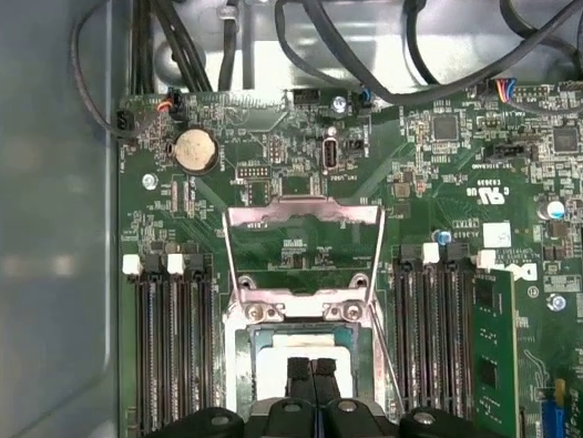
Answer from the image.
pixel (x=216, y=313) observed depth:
21 cm.
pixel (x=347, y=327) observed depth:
21 cm.
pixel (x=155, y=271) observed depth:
20 cm.
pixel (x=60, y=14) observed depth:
17 cm.
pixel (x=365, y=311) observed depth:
21 cm.
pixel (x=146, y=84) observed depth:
23 cm.
